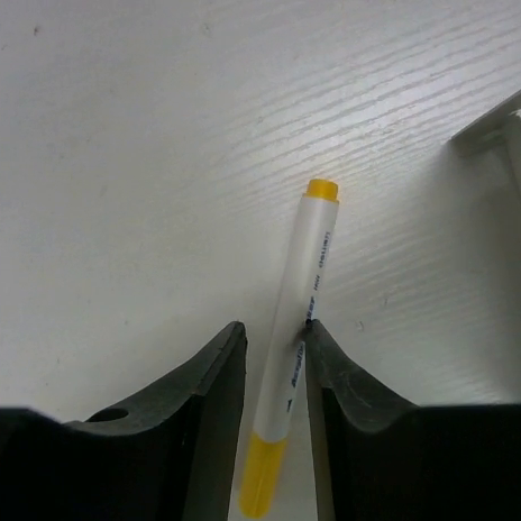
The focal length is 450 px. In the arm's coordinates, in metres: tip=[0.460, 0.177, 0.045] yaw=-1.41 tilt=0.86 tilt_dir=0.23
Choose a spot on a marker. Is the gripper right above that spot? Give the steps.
Marker: pixel (305, 282)
Spot straight below the gripper: (278, 326)
Offset right in the picture ≈ 0.011 m
Offset up in the picture ≈ 0.015 m
Picture right, in the arm's axes = (cos(yaw), sin(yaw)) = (cos(-1.41), sin(-1.41)) = (0.160, -0.987)
Picture up, in the arm's axes = (-sin(yaw), cos(yaw)) = (0.987, 0.160)
Move = offset right · picture right + offset up · picture up = 0.011 · (0.160, -0.987) + 0.015 · (0.987, 0.160) = (0.017, -0.008) m
Target = tip + move = (0.460, 0.177) + (0.017, -0.008) = (0.477, 0.169) m
Length of the move = √(0.017² + (-0.008)²) = 0.019 m
Lined up (within 0.02 m)? 0.019 < 0.02, so yes
